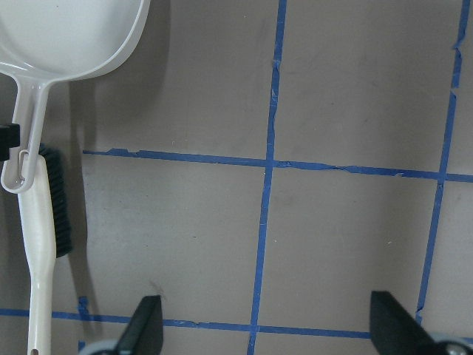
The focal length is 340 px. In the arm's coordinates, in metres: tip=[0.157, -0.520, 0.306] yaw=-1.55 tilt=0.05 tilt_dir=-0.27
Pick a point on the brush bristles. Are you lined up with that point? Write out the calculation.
Brush bristles: pixel (58, 200)
Going straight down, the gripper lands at: (244, 204)
Gap right in the picture ~ -0.245 m
Gap up in the picture ~ 0.012 m
Picture right, in the arm's axes = (cos(yaw), sin(yaw)) = (cos(-1.55), sin(-1.55)) = (0.021, -1.000)
Picture up, in the arm's axes = (-sin(yaw), cos(yaw)) = (1.000, 0.021)
Move = gap right * picture right + gap up * picture up = -0.245 * (0.021, -1.000) + 0.012 * (1.000, 0.021) = (0.007, 0.245) m
Target = tip + move = (0.157, -0.520) + (0.007, 0.245) = (0.164, -0.275) m
Distance to move = sqrt(0.007**2 + 0.245**2) = 0.245 m
Lined up (within 0.02 m)? 0.245 >= 0.02, so no
